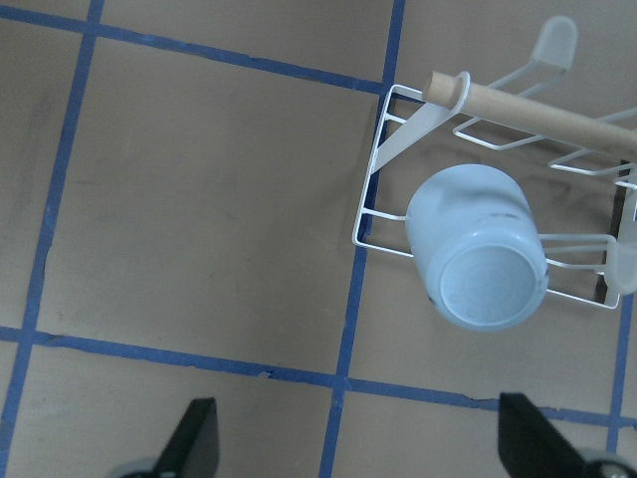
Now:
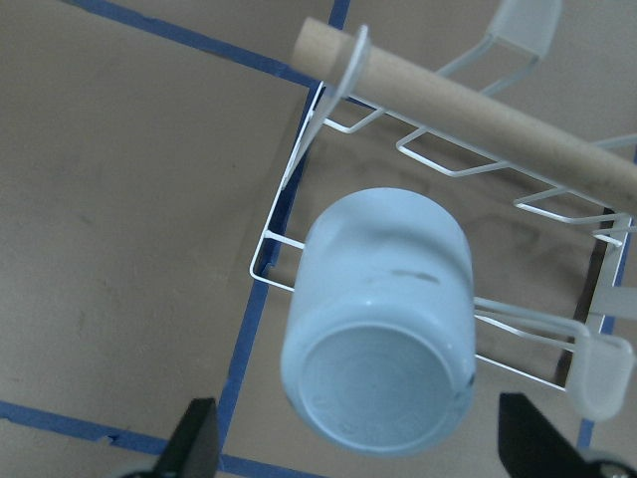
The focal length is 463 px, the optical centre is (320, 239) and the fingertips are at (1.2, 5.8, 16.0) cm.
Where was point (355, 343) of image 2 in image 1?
[474, 259]
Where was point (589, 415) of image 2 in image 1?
[621, 290]
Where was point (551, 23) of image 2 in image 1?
[572, 46]
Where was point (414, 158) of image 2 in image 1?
[467, 139]
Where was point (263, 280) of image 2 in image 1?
[364, 245]
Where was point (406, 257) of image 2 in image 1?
[495, 206]
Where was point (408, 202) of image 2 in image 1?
[484, 172]
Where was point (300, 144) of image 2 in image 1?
[380, 139]
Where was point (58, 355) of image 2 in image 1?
[222, 315]
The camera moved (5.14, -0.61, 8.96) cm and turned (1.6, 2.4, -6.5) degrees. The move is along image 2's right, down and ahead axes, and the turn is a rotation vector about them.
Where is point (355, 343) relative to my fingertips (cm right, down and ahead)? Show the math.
Same point in image 1: (474, 259)
Lens distortion: small
Corrected for the turn = (474, 259) rotated by (-1.6, -2.4, 6.5) degrees = (449, 288)
Shift in x = 449 - 355 = 94 px
Pixels from centre = 449 - 320 = 129 px
Depth = (focal length * move right - pixels from centre * move ahead) / shift = (463 * 5.14 - 129 * 8.96) / 94 = (2379.82 - 1155.84) / 94 = 1223.98 / 94 = 13.0 cm
Right of the camera = (x - centre x) * depth / focal length = (355 - 320) * 13.0 / 463 = 1.0 cm
Down from the camera = (y - centre y) * depth / focal length = (343 - 239) * 13.0 / 463 = 2.9 cm
Offset = (right, down, depth) - fingertips = (1.0, 2.9, 13.0) - (1.2, 5.8, 16.0) = (-0.2, -2.9, -3.0) cm
If I closed now, would that point be between the fingertips? no
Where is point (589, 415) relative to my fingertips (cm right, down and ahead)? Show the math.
Same point in image 1: (621, 290)
Lens distortion: small
Corrected for the turn = (621, 290) rotated by (-1.6, -2.4, 6.5) degrees = (587, 334)
Shift in y = 334 - 415 = -81 px
Pixels from centre = 334 - 239 = 95 px
Depth = (focal length * move down - pixels from centre * move ahead) / shift = (463 * (-0.61) - 95 * 8.96) / (-81) = (-282.43 - 851.2) / (-81) = -1133.63 / (-81) = 14.0 cm
Right of the camera = (x - centre x) * depth / focal length = (589 - 320) * 14.0 / 463 = 8.1 cm
Down from the camera = (y - centre y) * depth / focal length = (415 - 239) * 14.0 / 463 = 5.3 cm
Offset = (right, down, depth) - fingertips = (8.1, 5.3, 14.0) - (1.2, 5.8, 16.0) = (6.9, -0.5, -2.0) cm
If I closed now, would that point be between the fingertips? no
